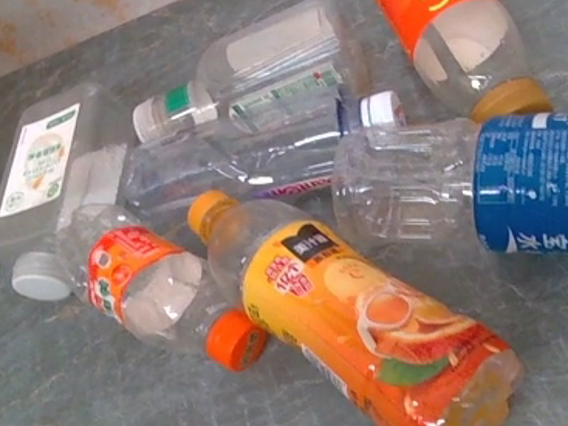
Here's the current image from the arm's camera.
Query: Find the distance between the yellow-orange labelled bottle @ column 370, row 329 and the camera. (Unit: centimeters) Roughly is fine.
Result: 25 centimeters
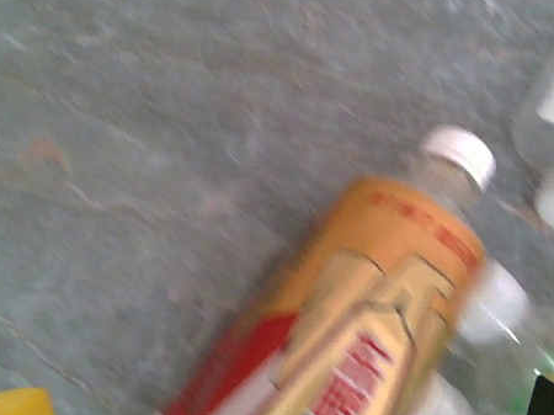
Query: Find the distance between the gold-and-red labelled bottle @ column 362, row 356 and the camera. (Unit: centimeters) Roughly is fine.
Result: 15 centimeters
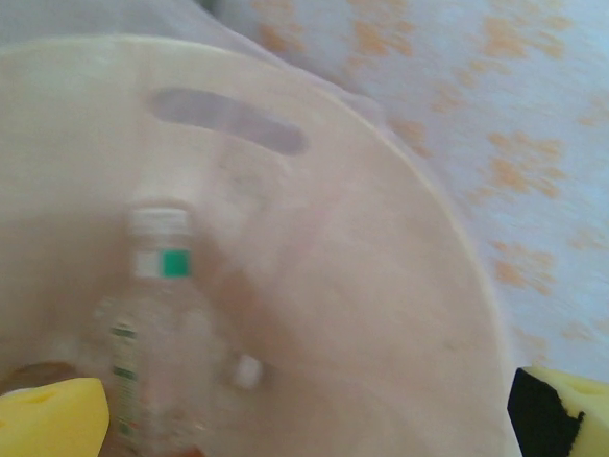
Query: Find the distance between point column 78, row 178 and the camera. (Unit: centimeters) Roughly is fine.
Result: 22 centimeters
